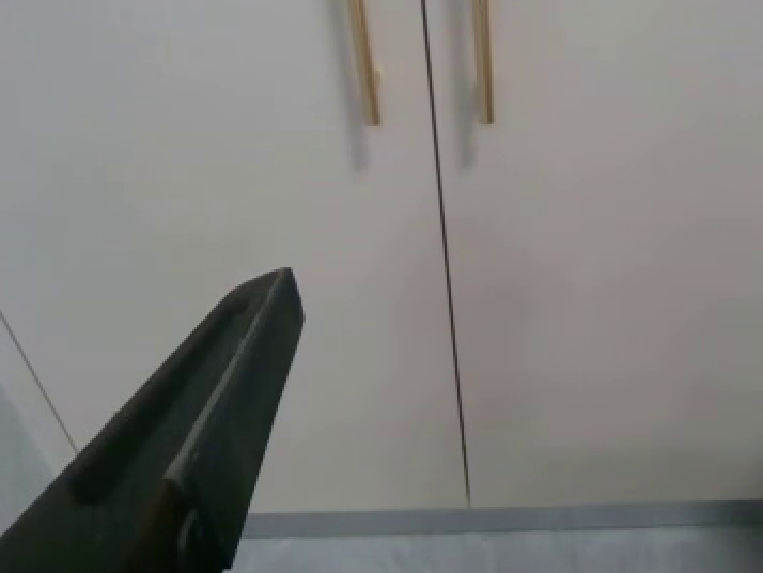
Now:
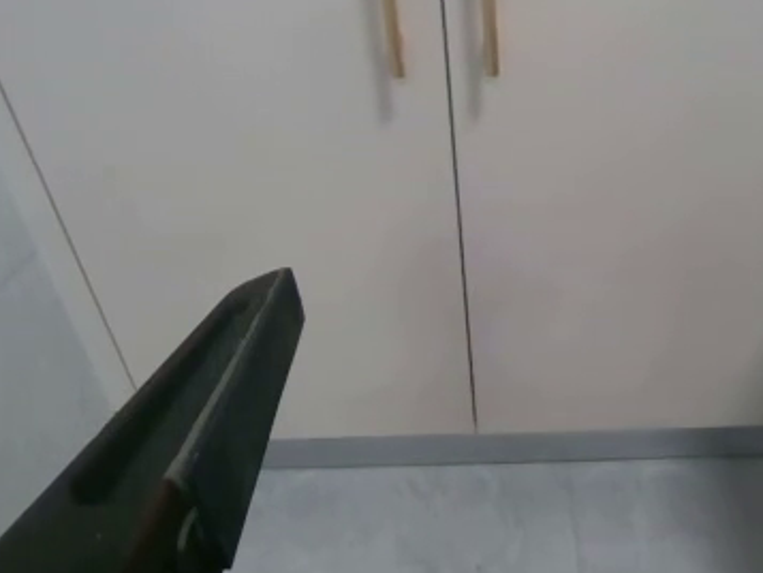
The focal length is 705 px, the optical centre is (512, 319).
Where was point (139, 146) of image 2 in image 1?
[71, 200]
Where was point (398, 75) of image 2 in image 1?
[373, 122]
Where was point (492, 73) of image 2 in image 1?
[486, 120]
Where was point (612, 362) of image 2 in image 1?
[623, 433]
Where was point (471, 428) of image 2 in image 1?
[463, 501]
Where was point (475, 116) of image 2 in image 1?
[466, 166]
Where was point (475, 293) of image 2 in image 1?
[468, 361]
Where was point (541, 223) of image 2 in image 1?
[544, 285]
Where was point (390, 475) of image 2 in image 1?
[374, 547]
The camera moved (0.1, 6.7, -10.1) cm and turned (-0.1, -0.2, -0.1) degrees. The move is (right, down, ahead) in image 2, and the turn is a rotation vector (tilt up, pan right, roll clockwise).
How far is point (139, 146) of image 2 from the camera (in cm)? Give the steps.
In image 1: (71, 200)
Lens distortion: small
Corrected for the turn = (71, 200) rotated by (0.1, 0.2, 0.1) degrees = (74, 198)
Disparity in x = 74 - 139 = -65 px
Pixels from centre = 74 - 512 = -438 px
Depth = (focal length * move right - pixels from centre * move ahead) / disparity = (705 * 0.1 - (-438) * (-10.1)) / (-65) = (70.5 - 4423.8) / (-65) = -4353.3 / (-65) = 67.0 cm
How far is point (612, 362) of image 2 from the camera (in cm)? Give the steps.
In image 1: (623, 433)
Lens distortion: small
Corrected for the turn = (623, 433) rotated by (0.1, 0.2, 0.1) degrees = (625, 432)
Disparity in y = 432 - 362 = 70 px
Pixels from centre = 432 - 319 = 113 px
Depth = (focal length * move down - pixels from centre * move ahead) / disparity = (705 * 6.7 - 113 * (-10.1)) / 70 = (4723.5 - (-1141.3)) / 70 = 5864.8 / 70 = 83.8 cm
